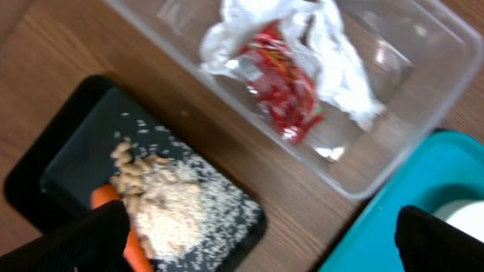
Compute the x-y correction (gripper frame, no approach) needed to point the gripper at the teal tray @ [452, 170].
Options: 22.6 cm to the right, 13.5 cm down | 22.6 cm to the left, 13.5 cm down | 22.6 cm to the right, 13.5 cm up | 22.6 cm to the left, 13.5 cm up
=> 22.6 cm to the right, 13.5 cm down
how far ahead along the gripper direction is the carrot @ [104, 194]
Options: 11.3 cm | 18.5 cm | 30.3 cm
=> 18.5 cm
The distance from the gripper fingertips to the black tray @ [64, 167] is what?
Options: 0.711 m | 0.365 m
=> 0.365 m
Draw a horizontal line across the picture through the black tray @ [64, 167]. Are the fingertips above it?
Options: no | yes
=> no
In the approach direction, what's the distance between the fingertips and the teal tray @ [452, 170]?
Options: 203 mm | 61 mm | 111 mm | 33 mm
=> 203 mm
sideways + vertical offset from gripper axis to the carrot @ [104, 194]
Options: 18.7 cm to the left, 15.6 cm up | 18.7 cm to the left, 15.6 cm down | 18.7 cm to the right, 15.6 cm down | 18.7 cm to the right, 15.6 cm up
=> 18.7 cm to the left, 15.6 cm down
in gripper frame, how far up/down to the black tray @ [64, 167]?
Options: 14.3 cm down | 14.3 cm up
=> 14.3 cm down
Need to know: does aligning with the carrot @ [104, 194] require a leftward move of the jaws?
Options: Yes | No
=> Yes
